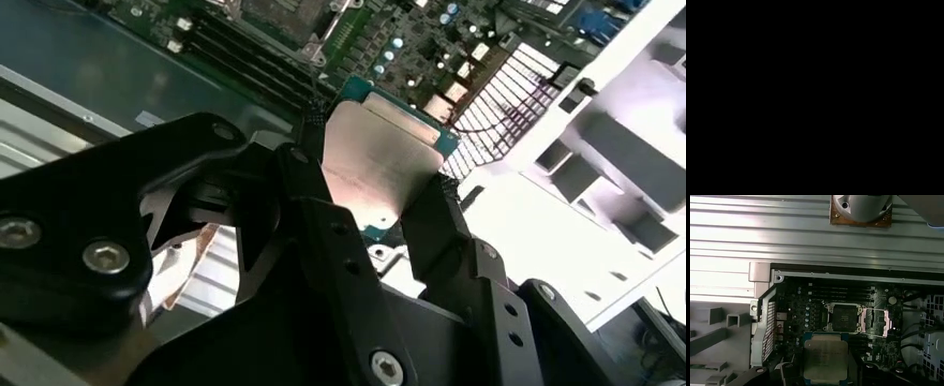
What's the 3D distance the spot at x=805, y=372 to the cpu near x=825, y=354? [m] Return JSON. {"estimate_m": 0.026}
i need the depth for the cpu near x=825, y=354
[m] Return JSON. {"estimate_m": 0.151}
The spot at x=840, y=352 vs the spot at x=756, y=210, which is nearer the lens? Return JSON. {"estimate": "spot at x=840, y=352"}
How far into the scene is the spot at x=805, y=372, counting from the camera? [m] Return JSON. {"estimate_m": 0.150}
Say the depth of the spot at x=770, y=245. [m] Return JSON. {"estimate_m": 0.409}
